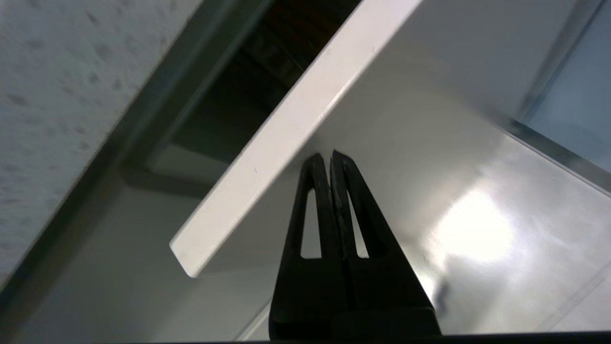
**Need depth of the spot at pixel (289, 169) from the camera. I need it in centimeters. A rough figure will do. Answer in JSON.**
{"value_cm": 13}

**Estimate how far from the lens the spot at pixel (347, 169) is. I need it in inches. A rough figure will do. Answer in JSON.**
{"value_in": 5}

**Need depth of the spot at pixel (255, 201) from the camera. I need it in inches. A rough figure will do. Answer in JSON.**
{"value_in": 5}

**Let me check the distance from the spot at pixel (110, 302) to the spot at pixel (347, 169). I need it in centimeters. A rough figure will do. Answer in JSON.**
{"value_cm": 21}

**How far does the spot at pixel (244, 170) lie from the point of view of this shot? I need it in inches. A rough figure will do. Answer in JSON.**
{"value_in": 5}

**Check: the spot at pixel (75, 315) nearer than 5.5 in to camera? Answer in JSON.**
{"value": false}

